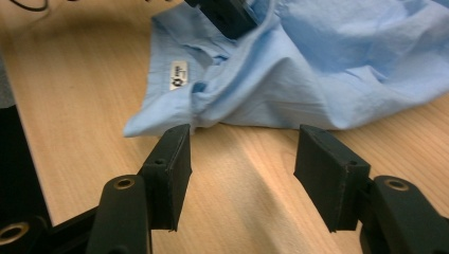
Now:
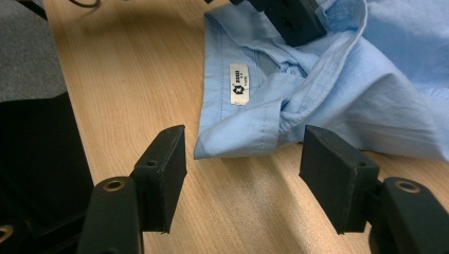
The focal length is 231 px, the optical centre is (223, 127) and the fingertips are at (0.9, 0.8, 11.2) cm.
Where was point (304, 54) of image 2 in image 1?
[235, 48]
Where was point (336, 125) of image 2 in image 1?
[257, 105]
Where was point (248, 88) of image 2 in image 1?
[186, 81]
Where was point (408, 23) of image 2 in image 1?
[315, 21]
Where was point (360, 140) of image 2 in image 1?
[280, 118]
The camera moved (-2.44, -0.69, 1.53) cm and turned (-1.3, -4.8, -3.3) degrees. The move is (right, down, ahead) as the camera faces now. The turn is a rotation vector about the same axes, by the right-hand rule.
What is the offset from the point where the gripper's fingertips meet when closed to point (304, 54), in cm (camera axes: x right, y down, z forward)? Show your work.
Same point in image 1: (235, 48)
Lens distortion: small
Without the rotation = (235, 48) rotated by (1.3, 4.8, 3.3) degrees = (259, 43)
Parallax in x = 259 - 304 = -45 px
Pixels from centre = 259 - 223 = 36 px
Depth = (focal length * move right - pixels from centre * move ahead) / parallax = (231 * (-2.44) - 36 * 1.53) / (-45) = (-563.64 - 55.08) / (-45) = -618.72 / (-45) = 13.7 cm
Right of the camera = (x - centre x) * depth / focal length = (304 - 223) * 13.7 / 231 = 4.8 cm
Down from the camera = (y - centre y) * depth / focal length = (54 - 127) * 13.7 / 231 = -4.3 cm
From the fingertips = (right, down, depth) - fingertips = (4.8, -4.3, 13.7) - (0.9, 0.8, 11.2) = (3.9, -5.1, 2.5) cm
Between the fingers? no
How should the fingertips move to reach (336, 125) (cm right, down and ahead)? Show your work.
Same point in image 1: (257, 105)
Lens distortion: small
Without the rotation = (257, 105) rotated by (1.3, 4.8, 3.3) degrees = (279, 102)
Parallax in x = 279 - 336 = -57 px
Pixels from centre = 279 - 223 = 56 px
Depth = (focal length * move right - pixels from centre * move ahead) / parallax = (231 * (-2.44) - 56 * 1.53) / (-57) = (-563.64 - 85.68) / (-57) = -649.32 / (-57) = 11.4 cm
Right of the camera = (x - centre x) * depth / focal length = (336 - 223) * 11.4 / 231 = 5.6 cm
Down from the camera = (y - centre y) * depth / focal length = (125 - 127) * 11.4 / 231 = -0.1 cm
From the fingertips = (right, down, depth) - fingertips = (5.6, -0.1, 11.4) - (0.9, 0.8, 11.2) = (4.7, -0.9, 0.2) cm
Between the fingers? maybe
